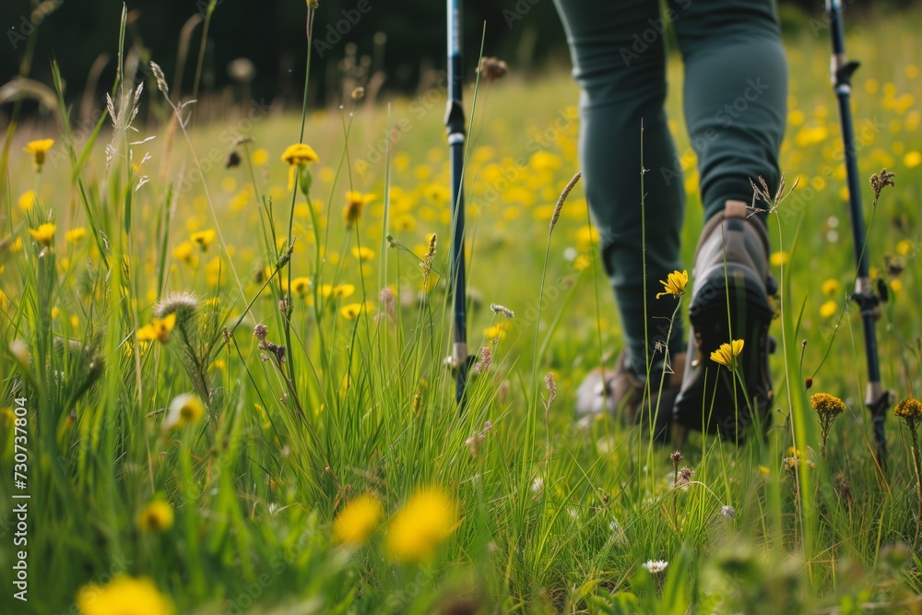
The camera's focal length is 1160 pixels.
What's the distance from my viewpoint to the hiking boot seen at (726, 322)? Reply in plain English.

I'd say 4.0 ft.

